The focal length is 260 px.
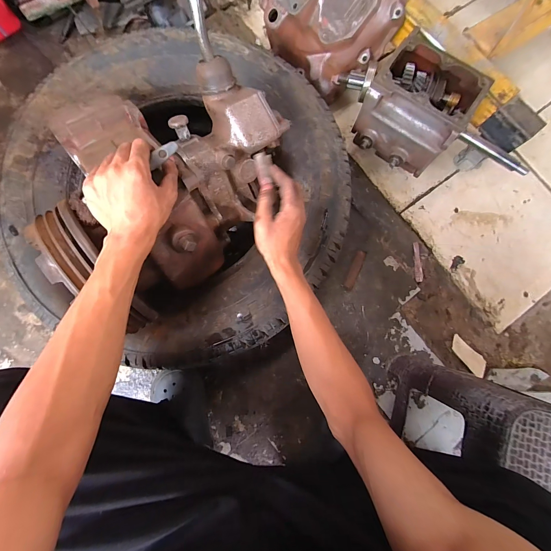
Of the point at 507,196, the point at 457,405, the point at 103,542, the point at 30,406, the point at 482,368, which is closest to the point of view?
the point at 30,406

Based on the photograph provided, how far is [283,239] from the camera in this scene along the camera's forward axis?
365 millimetres

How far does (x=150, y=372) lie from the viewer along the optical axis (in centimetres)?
62.8

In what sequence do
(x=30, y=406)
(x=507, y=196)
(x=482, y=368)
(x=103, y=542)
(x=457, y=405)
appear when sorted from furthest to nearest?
(x=507, y=196), (x=482, y=368), (x=457, y=405), (x=103, y=542), (x=30, y=406)

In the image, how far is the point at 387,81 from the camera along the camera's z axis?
1.744ft

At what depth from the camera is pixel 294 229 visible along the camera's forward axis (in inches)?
14.44

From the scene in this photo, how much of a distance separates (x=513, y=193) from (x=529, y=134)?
0.628ft

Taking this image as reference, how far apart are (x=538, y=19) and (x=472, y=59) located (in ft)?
0.627

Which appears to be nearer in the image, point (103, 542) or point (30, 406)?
point (30, 406)

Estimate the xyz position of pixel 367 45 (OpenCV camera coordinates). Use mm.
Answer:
(218, -545, 625)

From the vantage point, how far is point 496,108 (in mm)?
592

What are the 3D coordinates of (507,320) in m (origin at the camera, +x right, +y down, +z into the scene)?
(0.595, 0.114, 0.675)

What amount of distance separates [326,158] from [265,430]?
61.4 cm

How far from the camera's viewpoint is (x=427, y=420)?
0.638 m

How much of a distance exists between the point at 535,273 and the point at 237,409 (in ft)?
2.813

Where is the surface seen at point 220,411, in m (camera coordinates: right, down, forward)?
(-0.128, 0.321, 0.621)

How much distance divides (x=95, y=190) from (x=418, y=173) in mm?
657

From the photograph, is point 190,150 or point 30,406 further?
point 190,150

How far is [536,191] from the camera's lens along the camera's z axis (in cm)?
71.6

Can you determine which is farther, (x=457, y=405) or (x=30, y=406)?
(x=457, y=405)

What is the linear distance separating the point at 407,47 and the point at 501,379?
79.7 centimetres

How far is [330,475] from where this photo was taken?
591 millimetres

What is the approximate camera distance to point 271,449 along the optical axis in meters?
0.613
